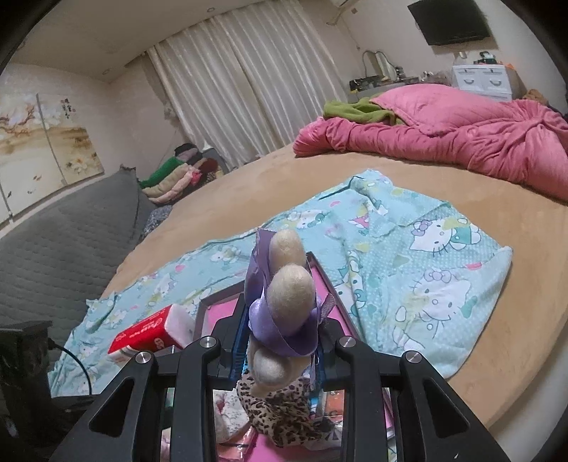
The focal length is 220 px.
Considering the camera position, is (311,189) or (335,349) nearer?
(335,349)

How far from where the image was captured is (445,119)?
0.443 m

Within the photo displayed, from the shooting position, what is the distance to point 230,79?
2.150 m

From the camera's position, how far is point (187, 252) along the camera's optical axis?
2.212ft

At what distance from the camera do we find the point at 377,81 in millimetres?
2209

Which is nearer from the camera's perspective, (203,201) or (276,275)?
(276,275)

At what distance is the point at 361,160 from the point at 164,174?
5.725 feet

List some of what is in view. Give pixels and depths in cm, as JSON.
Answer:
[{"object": "cream plush toy", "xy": [289, 295], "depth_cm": 7.3}]

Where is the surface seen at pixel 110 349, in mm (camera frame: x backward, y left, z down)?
(-281, 318, 199)

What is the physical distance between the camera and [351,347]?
0.072m

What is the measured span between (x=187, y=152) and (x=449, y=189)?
249.3 cm

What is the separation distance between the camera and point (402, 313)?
0.722 ft

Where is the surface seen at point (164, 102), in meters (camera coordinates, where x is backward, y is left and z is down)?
(-2.147, 1.513, -1.840)

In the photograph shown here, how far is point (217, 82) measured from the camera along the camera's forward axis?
213.8 cm

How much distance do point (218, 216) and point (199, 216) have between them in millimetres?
180

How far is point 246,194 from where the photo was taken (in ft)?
3.089

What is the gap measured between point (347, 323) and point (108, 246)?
1.339 metres

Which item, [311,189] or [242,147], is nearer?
[311,189]
